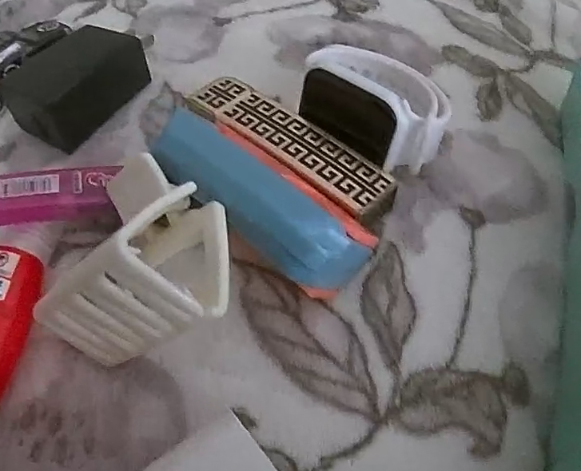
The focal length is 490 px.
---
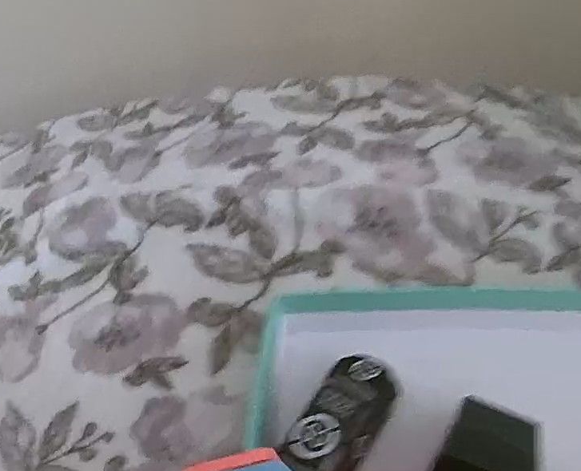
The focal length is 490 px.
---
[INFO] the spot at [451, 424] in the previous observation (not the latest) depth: 125 mm
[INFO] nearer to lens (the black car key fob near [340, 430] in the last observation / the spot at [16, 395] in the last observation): The black car key fob near [340, 430] in the last observation
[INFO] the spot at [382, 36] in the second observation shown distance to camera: 451 mm
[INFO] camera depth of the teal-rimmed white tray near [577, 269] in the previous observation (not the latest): 136 mm
